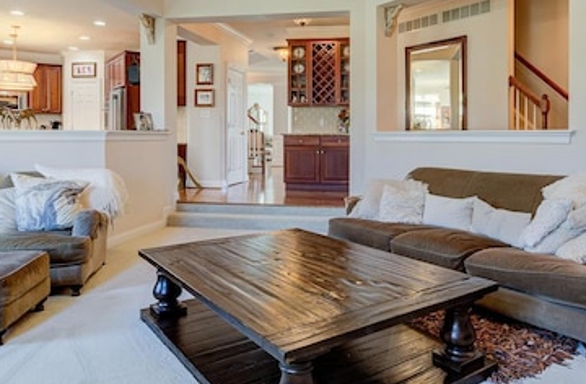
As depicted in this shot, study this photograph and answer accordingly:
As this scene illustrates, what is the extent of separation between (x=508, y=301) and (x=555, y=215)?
0.63 meters

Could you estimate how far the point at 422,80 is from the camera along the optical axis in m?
6.50

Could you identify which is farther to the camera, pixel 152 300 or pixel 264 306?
pixel 152 300

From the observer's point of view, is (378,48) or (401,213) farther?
(378,48)

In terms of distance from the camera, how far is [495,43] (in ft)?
17.7

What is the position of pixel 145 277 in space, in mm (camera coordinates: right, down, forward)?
(-1185, 672, 4006)

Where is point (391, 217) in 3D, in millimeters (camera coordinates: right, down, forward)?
(864, 205, 3986)

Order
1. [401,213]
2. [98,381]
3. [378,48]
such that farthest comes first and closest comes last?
1. [378,48]
2. [401,213]
3. [98,381]

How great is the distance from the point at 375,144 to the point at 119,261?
9.59 feet

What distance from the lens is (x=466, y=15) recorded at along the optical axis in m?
5.68

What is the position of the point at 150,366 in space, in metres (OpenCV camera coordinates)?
(-0.71, 0.87, 2.54)

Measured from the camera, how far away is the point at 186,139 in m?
8.21

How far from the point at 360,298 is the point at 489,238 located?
1687 millimetres

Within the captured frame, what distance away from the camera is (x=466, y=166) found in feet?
14.2

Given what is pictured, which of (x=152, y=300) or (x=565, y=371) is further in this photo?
(x=152, y=300)

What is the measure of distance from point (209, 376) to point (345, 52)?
20.4 ft

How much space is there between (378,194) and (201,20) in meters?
3.42

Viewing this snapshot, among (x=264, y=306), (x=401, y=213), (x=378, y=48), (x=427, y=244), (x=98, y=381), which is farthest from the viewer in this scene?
(x=378, y=48)

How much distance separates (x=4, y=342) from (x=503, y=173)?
3.69m

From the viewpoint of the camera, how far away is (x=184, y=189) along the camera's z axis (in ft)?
25.7

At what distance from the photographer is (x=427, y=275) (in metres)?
2.37

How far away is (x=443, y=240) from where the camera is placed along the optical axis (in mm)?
3222

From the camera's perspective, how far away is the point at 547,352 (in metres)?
2.48
